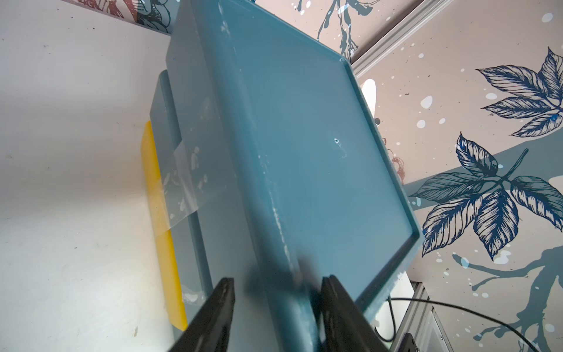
> What's the depth of the spot at column 401, row 290 in this frame? In millimetres, please. Return JSON.
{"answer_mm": 582}
> Which is farther away in this picture, the spot at column 336, row 241 or the spot at column 388, row 332? Return JSON.
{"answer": "spot at column 388, row 332"}
> camera to the cabinet at pixel column 304, row 137 distance pls
In millimetres, please. Return JSON.
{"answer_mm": 135}
> whether the spot at column 275, row 209 is farther from the viewer than the spot at column 490, row 261
Return JSON.
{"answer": false}
> Okay, the spot at column 348, row 211 versus the spot at column 53, row 47: which one's closer to the camera? Return JSON.
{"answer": "spot at column 348, row 211"}
> Give me the direct distance from the cabinet at pixel column 304, row 137 to the spot at column 388, row 332. In millimetres, please. Return JSON.
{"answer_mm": 568}
> The spot at column 53, row 47 is how far from the spot at column 490, row 261? In millimetres, please. Return JSON.
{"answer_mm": 1015}
> What is the Euclidean distance between the spot at column 336, row 241 and the spot at column 275, row 209? In millimetres, please. Return JSON.
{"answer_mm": 55}
